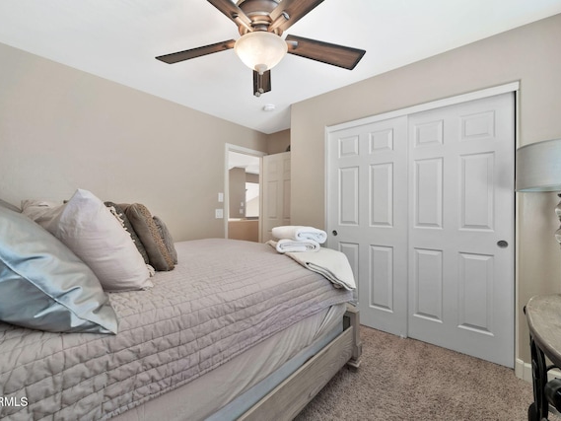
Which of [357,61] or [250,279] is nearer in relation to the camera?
[250,279]

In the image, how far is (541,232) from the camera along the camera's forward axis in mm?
1706

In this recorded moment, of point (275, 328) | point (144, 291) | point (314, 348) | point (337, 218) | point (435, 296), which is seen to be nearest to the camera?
point (144, 291)

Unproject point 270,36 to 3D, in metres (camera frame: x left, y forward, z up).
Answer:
(0.05, 1.32, 0.92)

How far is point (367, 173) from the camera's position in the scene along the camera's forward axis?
97.7 inches

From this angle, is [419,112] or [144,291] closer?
[144,291]

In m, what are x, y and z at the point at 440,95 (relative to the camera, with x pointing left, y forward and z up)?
(-1.30, 2.08, 0.94)

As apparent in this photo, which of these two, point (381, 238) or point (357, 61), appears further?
point (381, 238)

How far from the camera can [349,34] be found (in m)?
1.79

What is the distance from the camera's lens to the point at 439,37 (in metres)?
1.88

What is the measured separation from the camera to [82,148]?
7.12 feet

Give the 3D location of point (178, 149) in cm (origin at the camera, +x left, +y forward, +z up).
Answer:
(120, 289, 72)

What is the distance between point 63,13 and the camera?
154 centimetres

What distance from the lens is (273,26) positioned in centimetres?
136

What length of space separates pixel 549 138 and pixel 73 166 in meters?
3.59

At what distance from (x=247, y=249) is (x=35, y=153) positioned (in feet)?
6.19

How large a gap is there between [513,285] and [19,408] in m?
2.59

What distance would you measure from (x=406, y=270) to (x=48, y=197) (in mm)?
3125

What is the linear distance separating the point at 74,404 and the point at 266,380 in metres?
0.73

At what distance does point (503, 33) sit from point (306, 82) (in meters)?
1.48

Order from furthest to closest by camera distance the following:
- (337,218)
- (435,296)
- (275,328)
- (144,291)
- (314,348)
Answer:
(337,218)
(435,296)
(314,348)
(275,328)
(144,291)

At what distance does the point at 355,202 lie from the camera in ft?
8.40

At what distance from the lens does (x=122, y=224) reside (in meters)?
1.21
